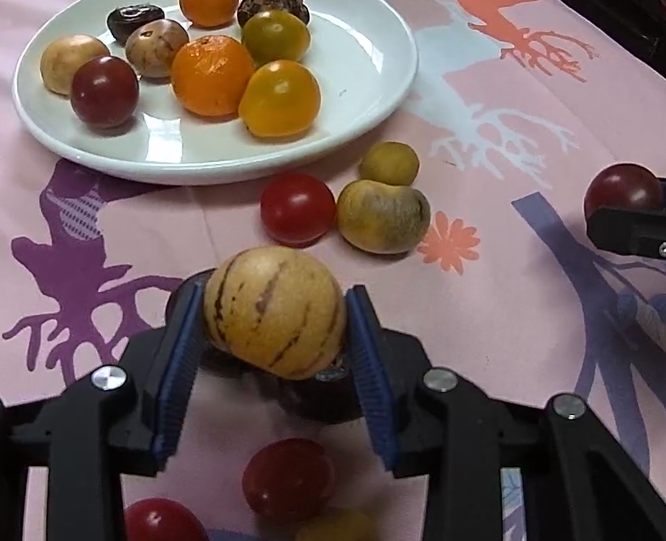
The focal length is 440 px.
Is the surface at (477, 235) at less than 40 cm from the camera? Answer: Yes.
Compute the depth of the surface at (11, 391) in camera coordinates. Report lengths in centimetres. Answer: 14.2 cm.
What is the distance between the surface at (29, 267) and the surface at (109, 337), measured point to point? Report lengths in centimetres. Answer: 5.6 cm.
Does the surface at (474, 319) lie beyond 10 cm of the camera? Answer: Yes.
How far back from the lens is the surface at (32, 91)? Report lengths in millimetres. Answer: 199 mm.
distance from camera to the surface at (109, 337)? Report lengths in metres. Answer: 0.163 m.
